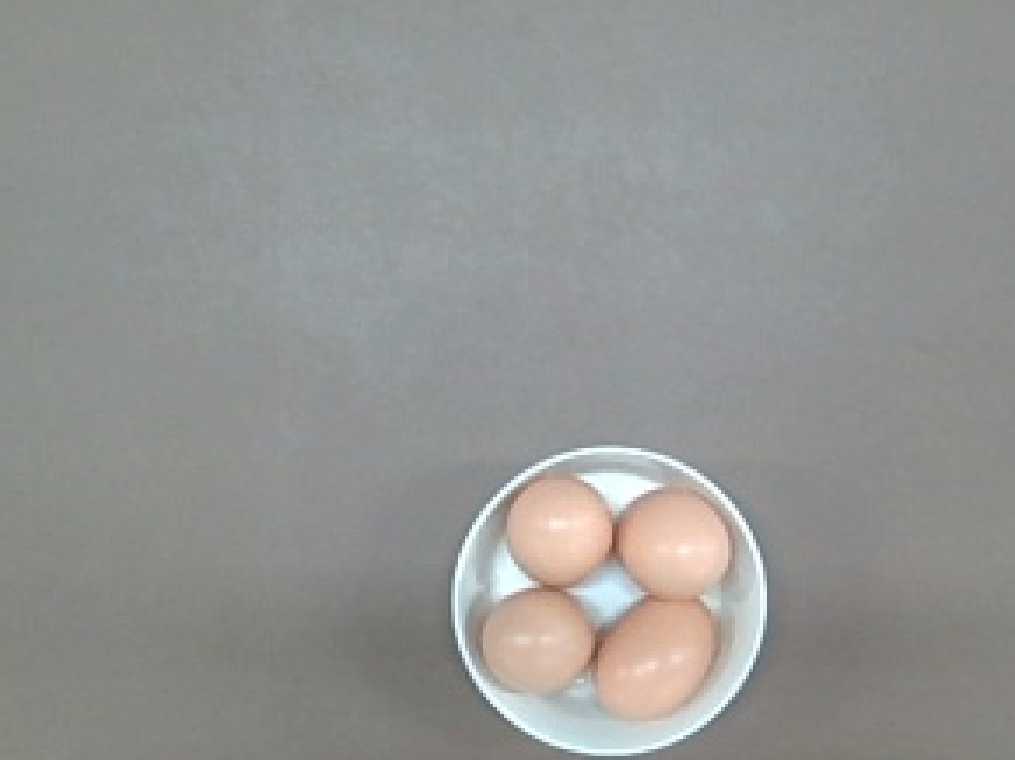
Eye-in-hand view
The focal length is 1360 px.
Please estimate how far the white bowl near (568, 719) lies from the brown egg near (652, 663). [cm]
About 4.2 centimeters, straight-line.
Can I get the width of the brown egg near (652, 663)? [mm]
Probably around 44 millimeters.
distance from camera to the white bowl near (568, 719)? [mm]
524 millimeters.
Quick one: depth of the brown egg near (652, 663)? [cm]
The camera is 50.7 centimeters from the brown egg near (652, 663).
